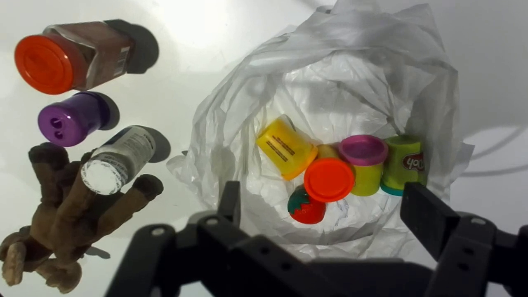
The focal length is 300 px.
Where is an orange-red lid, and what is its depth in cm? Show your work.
Location: (328, 175)
Opposite edges: (304, 180), (354, 180)
Size in the image = 354 - 304 = 50 px
Actual size ~ 5.1 cm
Depth = focal length * actual size / size in the image = 300 * 5.1 / 50 = 30.6 cm
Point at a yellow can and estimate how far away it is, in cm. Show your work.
Location: (288, 149)
Opposite edges: (265, 128), (305, 168)
Size in the image = sqrt((305 - 265)**2 + (168 - 128)**2) = 57 px
Actual size ~ 5.9 cm
Depth = focal length * actual size / size in the image = 300 * 5.9 / 57 = 31.1 cm
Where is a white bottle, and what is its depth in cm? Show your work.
Location: (118, 161)
Opposite edges: (89, 188), (147, 131)
Size in the image = sqrt((147 - 89)**2 + (188 - 131)**2) = 81 px
Actual size ~ 8.7 cm
Depth = focal length * actual size / size in the image = 300 * 8.7 / 81 = 32.2 cm
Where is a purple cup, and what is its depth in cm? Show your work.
Location: (72, 118)
Opposite edges: (66, 99), (83, 139)
Size in the image = sqrt((83 - 66)**2 + (139 - 99)**2) = 43 px
Actual size ~ 4.4 cm
Depth = focal length * actual size / size in the image = 300 * 4.4 / 43 = 30.7 cm
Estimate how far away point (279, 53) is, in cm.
24.9
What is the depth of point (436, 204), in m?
0.130
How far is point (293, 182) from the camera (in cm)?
36.8
